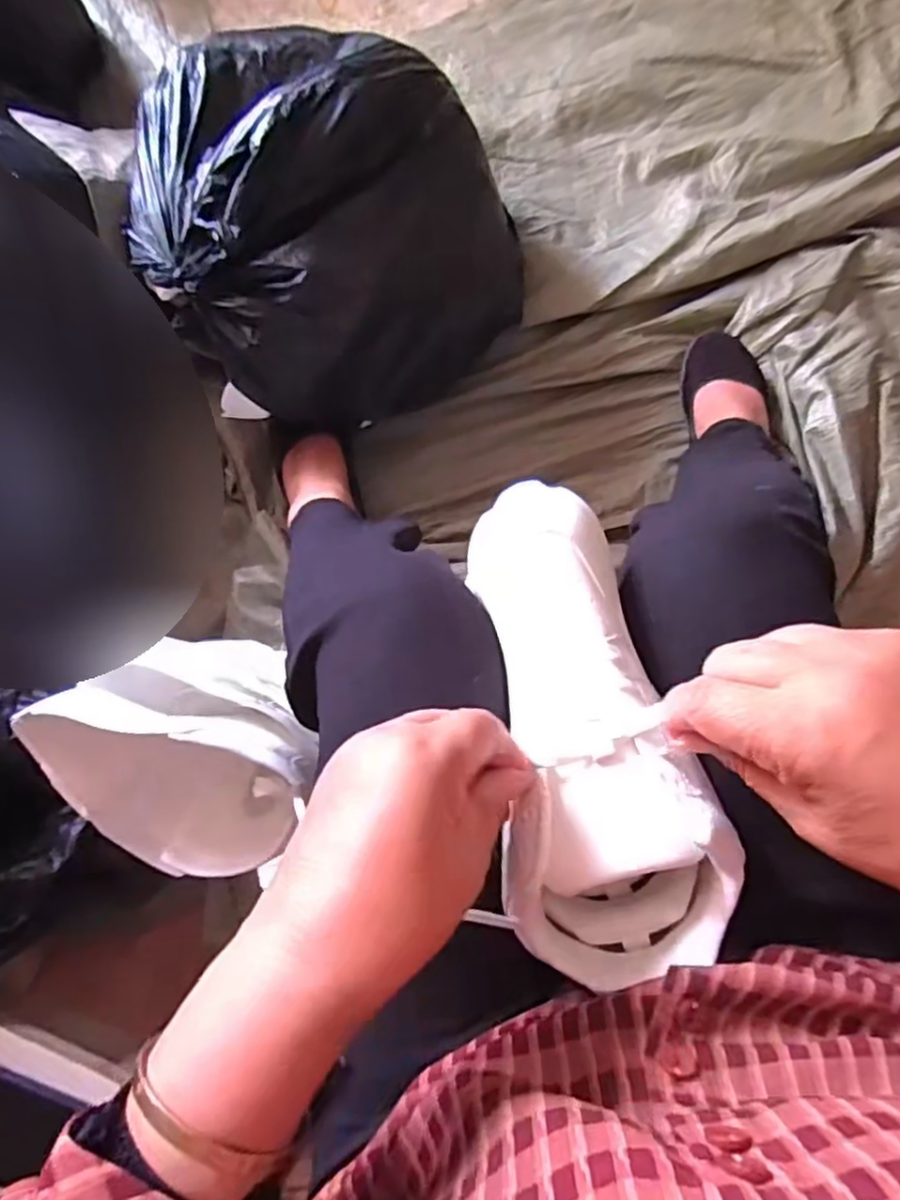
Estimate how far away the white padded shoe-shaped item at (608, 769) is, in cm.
34.9
